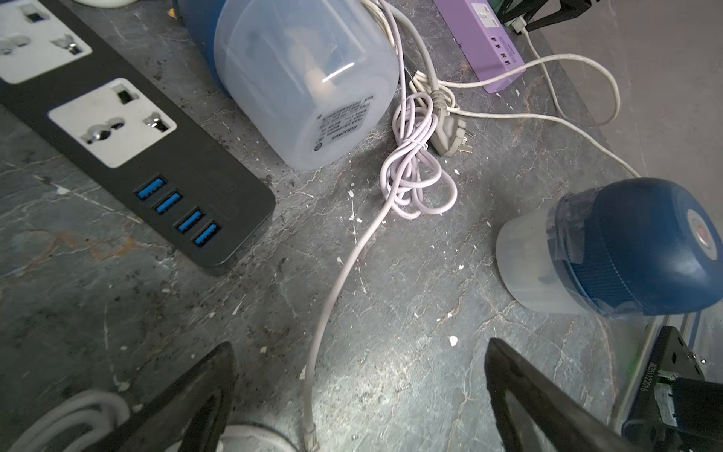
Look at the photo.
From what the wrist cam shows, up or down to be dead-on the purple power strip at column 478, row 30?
I'd say up.

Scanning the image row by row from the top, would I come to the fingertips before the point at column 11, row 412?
Yes.

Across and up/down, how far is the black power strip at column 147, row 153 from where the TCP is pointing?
Adjust 10.0 cm to the left and 5.9 cm up.

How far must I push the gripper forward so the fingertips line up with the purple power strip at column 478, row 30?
It's 29.8 cm.

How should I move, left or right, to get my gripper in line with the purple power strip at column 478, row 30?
The purple power strip at column 478, row 30? right.

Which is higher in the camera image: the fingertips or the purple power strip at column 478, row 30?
The purple power strip at column 478, row 30 is higher in the camera image.

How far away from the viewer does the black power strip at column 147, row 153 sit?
Close to 11.8 cm.

